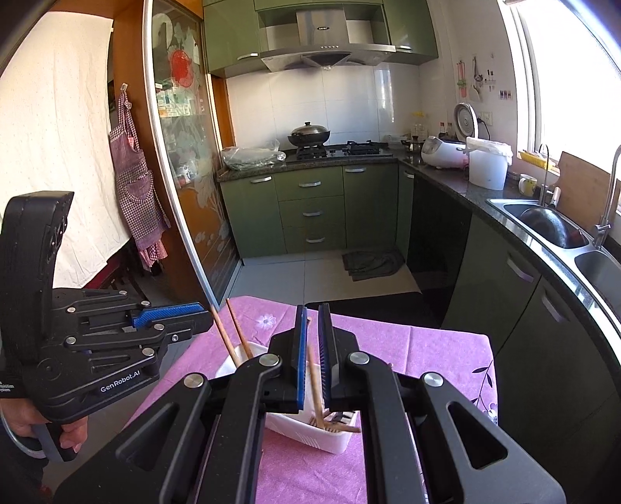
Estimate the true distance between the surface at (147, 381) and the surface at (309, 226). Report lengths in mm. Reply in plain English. The surface at (147, 381) and the surface at (309, 226) are 1725mm apart.
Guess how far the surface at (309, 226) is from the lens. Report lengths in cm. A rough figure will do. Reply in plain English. The distance between the lens and the surface at (309, 226) is 179cm.
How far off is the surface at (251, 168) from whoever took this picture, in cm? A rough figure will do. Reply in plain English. The distance between the lens and the surface at (251, 168) is 161cm.
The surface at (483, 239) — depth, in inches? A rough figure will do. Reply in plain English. The range from the camera to the surface at (483, 239) is 27in.
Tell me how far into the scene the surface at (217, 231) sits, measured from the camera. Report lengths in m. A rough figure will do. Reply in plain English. The surface at (217, 231) sits 1.60m from the camera.
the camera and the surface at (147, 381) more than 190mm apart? no
